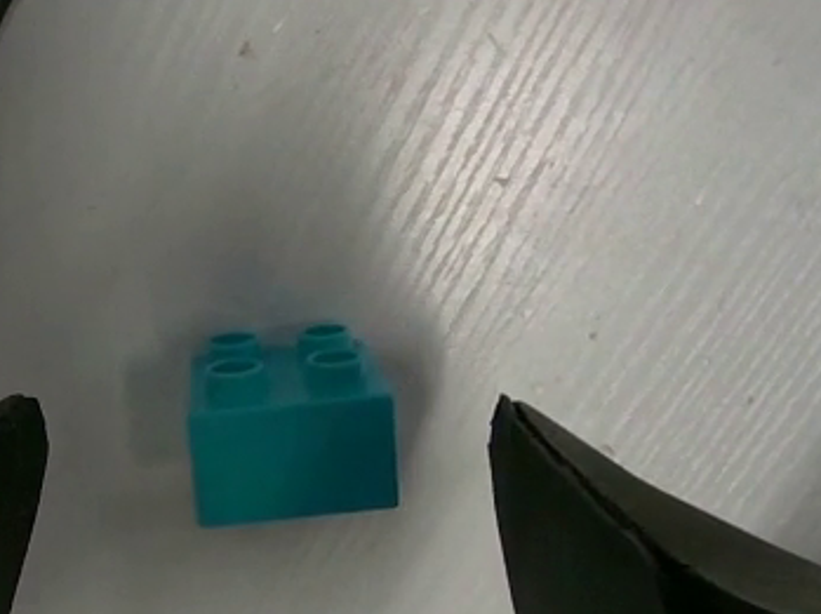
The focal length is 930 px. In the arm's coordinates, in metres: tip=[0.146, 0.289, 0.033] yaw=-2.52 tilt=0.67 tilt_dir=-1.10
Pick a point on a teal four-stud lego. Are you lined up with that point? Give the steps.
Teal four-stud lego: at (290, 419)
Going straight down, the gripper lands at: (265, 419)
Gap right in the picture ~ 0.004 m
Gap up in the picture ~ 0.003 m
Picture right, in the arm's axes = (cos(yaw), sin(yaw)) = (cos(-2.52), sin(-2.52)) = (-0.813, -0.582)
Picture up, in the arm's axes = (-sin(yaw), cos(yaw)) = (0.582, -0.813)
Move = gap right * picture right + gap up * picture up = 0.004 * (-0.813, -0.582) + 0.003 * (0.582, -0.813) = (-0.002, -0.005) m
New position = tip + move = (0.146, 0.289) + (-0.002, -0.005) = (0.144, 0.284) m
Distance to move = sqrt((-0.002)**2 + (-0.005)**2) = 0.005 m
Lined up (within 0.02 m)? 0.005 < 0.02, so yes
